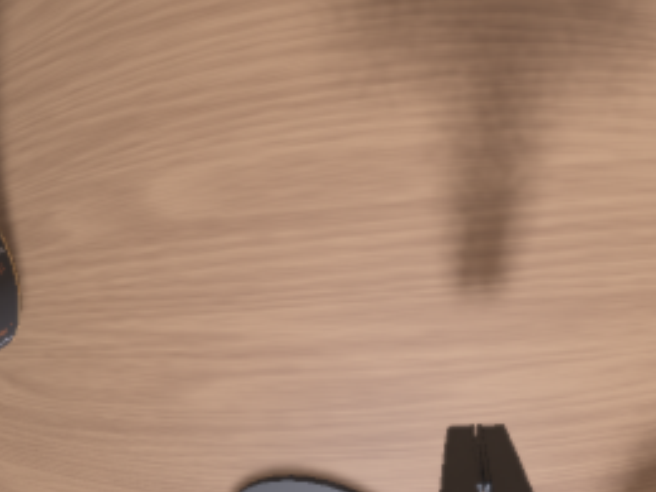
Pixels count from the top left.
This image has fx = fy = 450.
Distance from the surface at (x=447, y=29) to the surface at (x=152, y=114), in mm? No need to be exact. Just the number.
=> 103
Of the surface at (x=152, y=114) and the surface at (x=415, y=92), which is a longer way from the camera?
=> surface at (x=152, y=114)
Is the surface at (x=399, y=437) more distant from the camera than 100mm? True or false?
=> true
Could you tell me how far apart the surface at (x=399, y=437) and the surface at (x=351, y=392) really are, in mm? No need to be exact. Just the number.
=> 27
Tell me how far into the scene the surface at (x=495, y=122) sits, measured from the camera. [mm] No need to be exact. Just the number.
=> 125
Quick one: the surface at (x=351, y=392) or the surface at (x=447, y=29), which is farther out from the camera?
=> surface at (x=351, y=392)
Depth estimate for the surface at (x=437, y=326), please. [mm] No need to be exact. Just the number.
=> 145
